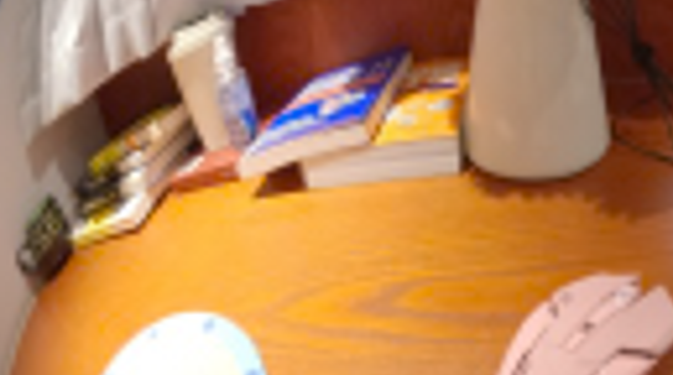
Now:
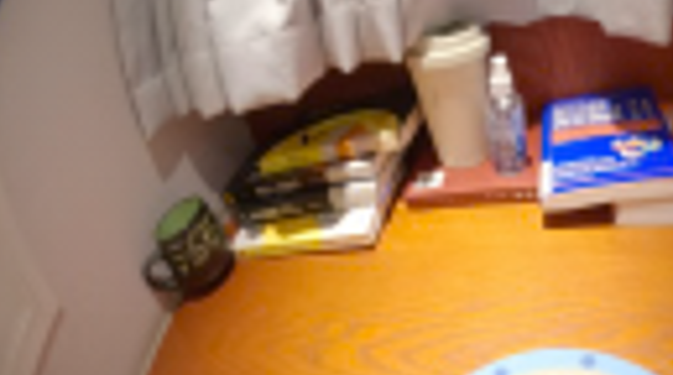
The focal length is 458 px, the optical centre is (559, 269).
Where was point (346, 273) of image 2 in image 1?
[118, 253]
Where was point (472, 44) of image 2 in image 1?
[207, 30]
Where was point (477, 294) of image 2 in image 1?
[175, 264]
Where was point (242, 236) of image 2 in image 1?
[78, 226]
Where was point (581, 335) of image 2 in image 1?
[219, 299]
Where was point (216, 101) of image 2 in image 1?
[47, 112]
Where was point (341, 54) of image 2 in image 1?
[110, 60]
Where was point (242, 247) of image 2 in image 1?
[77, 235]
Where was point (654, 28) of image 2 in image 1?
out of view
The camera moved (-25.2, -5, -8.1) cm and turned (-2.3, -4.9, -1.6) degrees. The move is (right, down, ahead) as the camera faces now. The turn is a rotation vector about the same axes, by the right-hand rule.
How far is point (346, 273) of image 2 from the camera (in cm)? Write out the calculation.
Same point in image 1: (118, 253)
Lens distortion: too large to triangulate
Estimated depth ≈ 44.5 cm
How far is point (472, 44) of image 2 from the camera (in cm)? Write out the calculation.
Same point in image 1: (207, 30)
Lens distortion: too large to triangulate
Estimated depth ≈ 41.5 cm
